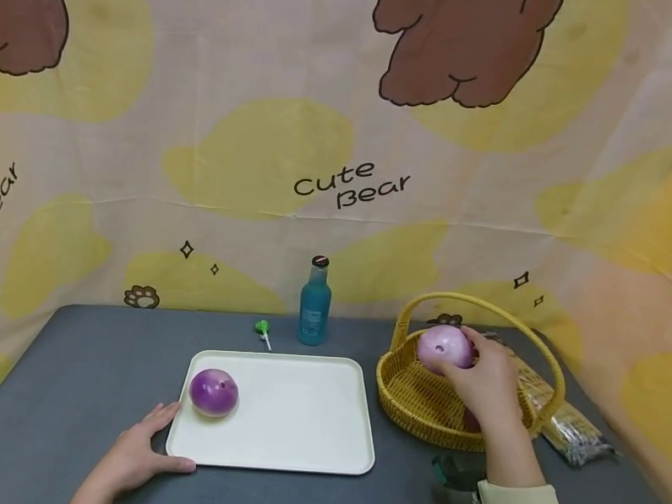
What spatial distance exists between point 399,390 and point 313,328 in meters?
0.190

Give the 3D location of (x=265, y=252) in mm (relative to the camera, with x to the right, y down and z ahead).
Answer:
(-131, 1, 736)

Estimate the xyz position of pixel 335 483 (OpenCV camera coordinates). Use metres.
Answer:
(-0.001, 0.364, 0.563)

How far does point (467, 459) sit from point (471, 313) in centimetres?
34.0

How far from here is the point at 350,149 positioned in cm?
61.8

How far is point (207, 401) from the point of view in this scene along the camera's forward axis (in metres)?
0.589

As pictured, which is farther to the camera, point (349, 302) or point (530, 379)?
point (349, 302)

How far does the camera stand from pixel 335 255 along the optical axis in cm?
75.6

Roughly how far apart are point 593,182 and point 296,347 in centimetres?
59.3

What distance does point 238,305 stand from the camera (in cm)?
82.3

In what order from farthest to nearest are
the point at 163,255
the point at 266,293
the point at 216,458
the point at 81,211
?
the point at 266,293 → the point at 163,255 → the point at 81,211 → the point at 216,458

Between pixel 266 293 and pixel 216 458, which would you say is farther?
pixel 266 293

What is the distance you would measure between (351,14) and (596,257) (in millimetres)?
598

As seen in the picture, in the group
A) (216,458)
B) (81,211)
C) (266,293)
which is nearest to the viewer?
(216,458)

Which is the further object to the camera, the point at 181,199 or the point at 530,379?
the point at 530,379

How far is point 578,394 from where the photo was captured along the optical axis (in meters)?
0.816

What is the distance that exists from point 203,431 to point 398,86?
24.47 inches

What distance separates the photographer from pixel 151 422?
53.7 centimetres

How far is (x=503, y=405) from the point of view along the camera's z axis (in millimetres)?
505

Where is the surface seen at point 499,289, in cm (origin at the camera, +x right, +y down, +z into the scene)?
(31.6, 8.2, 83.5)

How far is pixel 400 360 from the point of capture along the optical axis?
719mm

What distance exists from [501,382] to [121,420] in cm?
54.9

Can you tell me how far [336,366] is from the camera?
2.382 ft
